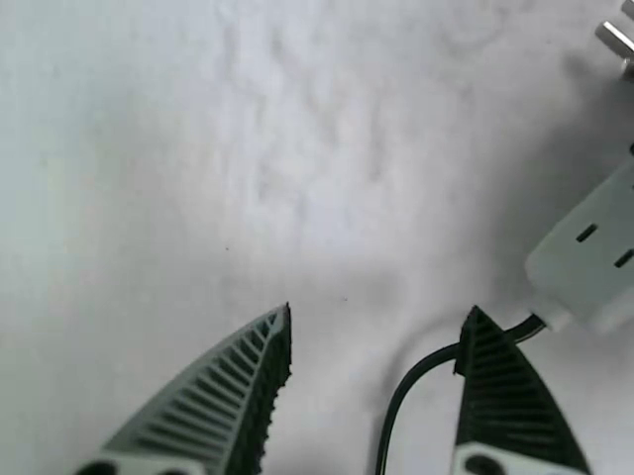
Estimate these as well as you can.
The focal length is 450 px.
how far past the surface at (496,249) is the white tabletop at pixel (199,148), depth-wise
I need it in millimeters. Just the number. 27
Camera distance of the surface at (214,160) in millimeters? Just the number. 178
What's the range from the camera to the surface at (370,387) in millimeters? Just the number. 158
Compare the depth of the surface at (143,71) and the surface at (217,369); which is closer to the camera? surface at (217,369)
Okay, the surface at (536,240) versus the surface at (45,449): which one's closer to the camera? surface at (536,240)
What's the straight distance from the white tabletop at pixel (199,148) over to the surface at (496,249) in millimeters? Just the number. 119
